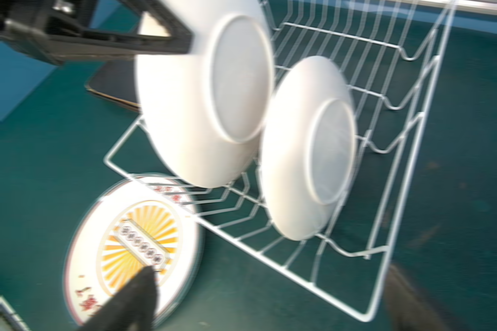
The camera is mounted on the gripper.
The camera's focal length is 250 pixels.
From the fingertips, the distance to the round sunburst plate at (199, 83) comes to 13.2 centimeters.
